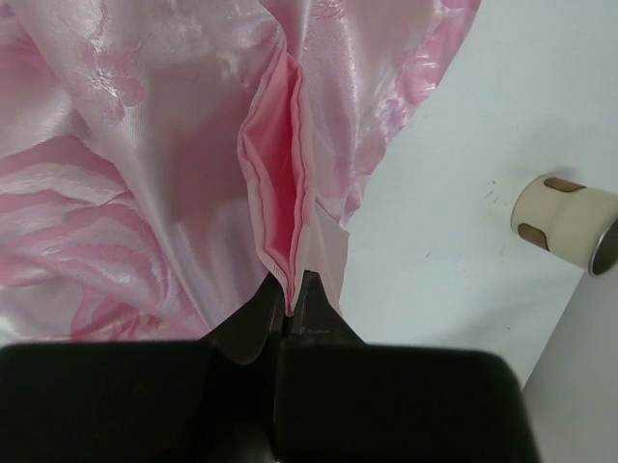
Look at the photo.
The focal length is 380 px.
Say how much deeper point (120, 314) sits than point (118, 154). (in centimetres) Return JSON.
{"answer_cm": 5.5}
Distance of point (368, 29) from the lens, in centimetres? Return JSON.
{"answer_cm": 20.2}
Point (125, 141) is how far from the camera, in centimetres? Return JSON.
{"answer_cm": 14.2}
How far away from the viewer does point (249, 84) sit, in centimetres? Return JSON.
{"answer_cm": 17.3}
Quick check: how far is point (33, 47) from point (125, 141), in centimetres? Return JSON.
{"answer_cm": 4.5}
